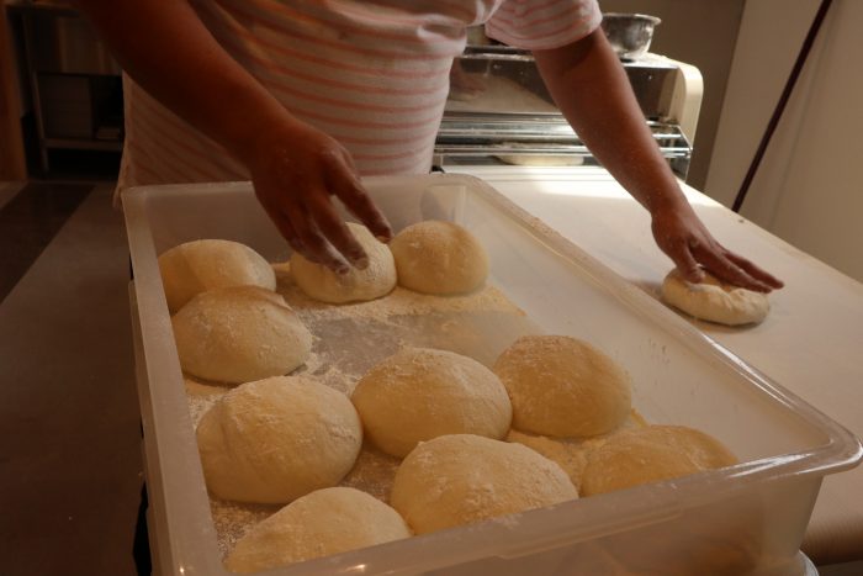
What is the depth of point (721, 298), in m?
1.295
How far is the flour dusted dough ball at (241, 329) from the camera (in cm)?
86.4
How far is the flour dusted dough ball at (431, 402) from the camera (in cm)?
77.7
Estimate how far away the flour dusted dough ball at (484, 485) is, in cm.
63.6
